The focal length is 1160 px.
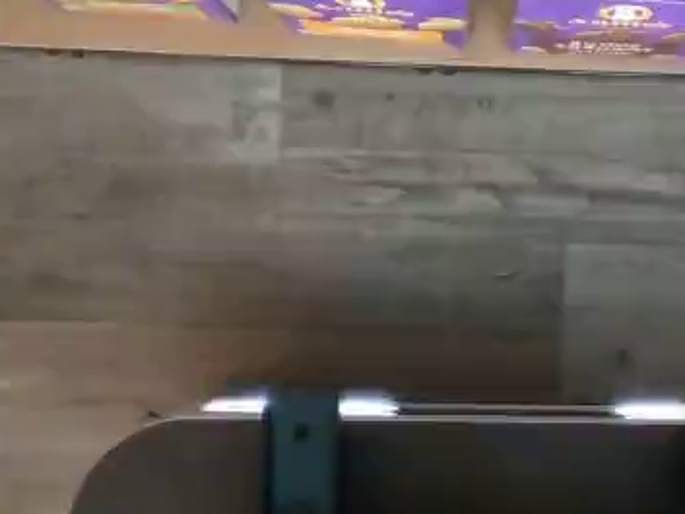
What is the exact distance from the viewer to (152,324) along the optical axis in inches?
40.53

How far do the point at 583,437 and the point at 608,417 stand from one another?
0.074 feet

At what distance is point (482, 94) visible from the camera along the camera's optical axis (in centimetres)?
99.5

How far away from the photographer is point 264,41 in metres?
0.940

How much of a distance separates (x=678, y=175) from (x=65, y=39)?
1.704 feet

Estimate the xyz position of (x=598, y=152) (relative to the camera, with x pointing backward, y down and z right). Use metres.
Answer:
(-0.986, -0.090, 0.219)

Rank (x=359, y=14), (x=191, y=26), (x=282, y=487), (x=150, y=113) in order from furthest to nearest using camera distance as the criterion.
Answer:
1. (x=150, y=113)
2. (x=191, y=26)
3. (x=359, y=14)
4. (x=282, y=487)

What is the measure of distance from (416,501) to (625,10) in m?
0.335

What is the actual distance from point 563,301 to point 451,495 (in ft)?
1.180

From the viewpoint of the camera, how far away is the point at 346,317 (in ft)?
3.315

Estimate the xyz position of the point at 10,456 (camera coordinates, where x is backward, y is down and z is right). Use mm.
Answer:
(-1041, 172, -285)

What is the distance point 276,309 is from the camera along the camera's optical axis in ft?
3.337

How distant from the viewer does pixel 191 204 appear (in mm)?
1023

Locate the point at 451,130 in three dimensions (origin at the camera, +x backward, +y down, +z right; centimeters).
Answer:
(-99.8, -10.8, 9.3)

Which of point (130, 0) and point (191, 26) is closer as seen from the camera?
point (130, 0)

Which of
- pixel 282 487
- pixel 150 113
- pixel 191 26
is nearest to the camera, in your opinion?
pixel 282 487

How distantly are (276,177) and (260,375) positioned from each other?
172 mm

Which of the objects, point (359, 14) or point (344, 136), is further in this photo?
point (344, 136)

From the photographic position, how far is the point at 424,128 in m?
1.000

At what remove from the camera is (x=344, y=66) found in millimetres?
1006

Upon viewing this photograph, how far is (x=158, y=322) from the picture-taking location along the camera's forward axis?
102.9cm

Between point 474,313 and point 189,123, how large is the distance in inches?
11.64

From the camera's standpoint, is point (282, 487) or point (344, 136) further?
point (344, 136)
